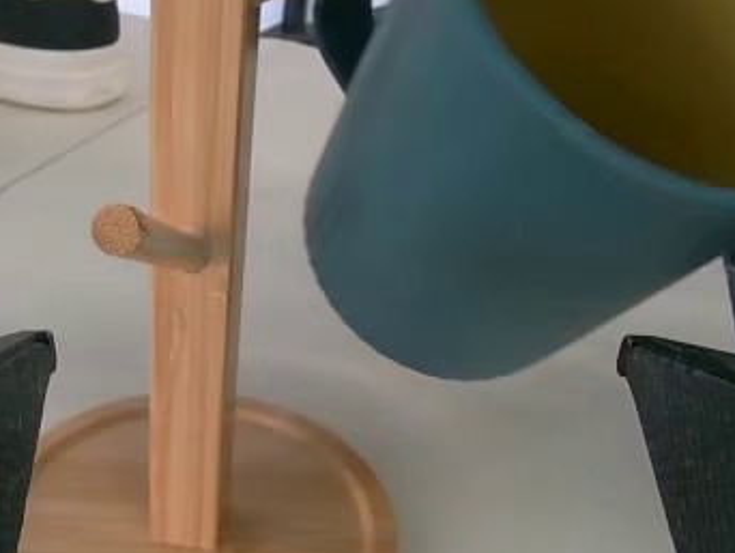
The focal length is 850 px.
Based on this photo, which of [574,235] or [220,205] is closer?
[574,235]

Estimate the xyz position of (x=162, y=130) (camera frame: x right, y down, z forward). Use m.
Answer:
(-0.045, -0.032, 0.183)

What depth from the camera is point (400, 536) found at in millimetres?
271

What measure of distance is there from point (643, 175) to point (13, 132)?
48.6cm

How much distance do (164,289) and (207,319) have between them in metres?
0.013

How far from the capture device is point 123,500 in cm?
25.2

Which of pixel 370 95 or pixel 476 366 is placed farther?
pixel 476 366

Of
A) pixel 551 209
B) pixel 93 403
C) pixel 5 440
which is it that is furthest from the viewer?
pixel 93 403

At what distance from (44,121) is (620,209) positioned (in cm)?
49.4

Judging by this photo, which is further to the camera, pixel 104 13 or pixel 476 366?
pixel 104 13

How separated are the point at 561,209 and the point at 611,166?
12 millimetres

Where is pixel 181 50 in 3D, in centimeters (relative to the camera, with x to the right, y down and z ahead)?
(-3.9, -4.7, 17.5)

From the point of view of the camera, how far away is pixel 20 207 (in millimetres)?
434

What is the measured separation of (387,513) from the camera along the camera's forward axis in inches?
10.33

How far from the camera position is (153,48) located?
0.576ft

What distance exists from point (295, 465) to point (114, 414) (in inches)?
2.52

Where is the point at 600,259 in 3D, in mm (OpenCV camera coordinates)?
(37, -3, 143)

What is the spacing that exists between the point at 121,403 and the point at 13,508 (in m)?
0.210

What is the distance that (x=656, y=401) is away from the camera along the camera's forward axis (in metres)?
0.097

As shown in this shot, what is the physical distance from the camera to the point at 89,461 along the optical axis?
0.263 m

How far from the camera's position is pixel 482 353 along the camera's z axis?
0.186 meters

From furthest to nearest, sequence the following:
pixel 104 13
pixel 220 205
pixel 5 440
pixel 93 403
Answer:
pixel 104 13, pixel 93 403, pixel 220 205, pixel 5 440

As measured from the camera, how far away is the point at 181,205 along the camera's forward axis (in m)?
0.191
